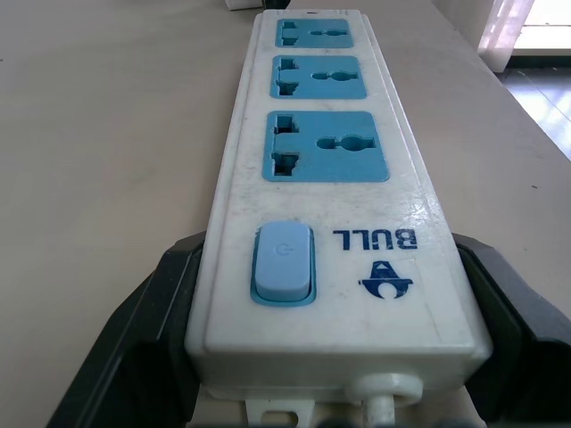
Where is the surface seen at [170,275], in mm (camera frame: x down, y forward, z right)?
(12, 71, -23)

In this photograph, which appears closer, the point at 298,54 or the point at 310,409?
the point at 310,409

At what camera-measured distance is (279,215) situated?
8.2 centimetres

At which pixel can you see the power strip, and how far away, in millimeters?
(326, 192), 87 millimeters

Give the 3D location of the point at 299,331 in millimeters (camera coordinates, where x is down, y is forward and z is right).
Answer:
(21, 63, 2)

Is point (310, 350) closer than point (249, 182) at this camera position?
Yes

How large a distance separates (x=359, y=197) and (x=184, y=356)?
52mm

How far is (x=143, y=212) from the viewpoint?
12.8cm

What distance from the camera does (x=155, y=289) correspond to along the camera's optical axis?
6.8 cm

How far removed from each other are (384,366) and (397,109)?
0.271 feet

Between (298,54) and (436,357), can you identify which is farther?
(298,54)

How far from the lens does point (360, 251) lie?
0.074m

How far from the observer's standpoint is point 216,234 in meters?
0.079

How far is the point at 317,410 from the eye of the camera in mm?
81

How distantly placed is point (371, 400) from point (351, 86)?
0.099 meters

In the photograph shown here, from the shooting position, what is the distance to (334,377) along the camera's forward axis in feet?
0.224

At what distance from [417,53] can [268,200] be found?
184mm

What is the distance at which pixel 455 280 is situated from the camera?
69 millimetres
